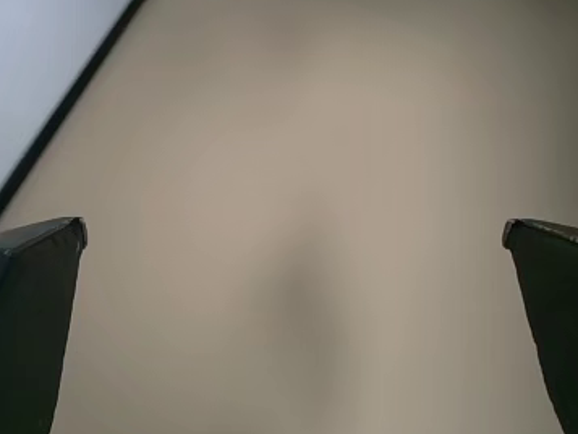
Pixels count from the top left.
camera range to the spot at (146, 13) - 0.254 m
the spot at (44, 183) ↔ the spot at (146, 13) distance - 0.085 m
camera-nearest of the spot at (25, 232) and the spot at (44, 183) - the spot at (25, 232)
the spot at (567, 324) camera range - 0.088 m
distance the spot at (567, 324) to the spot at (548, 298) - 0.007 m
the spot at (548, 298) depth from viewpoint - 0.095 m
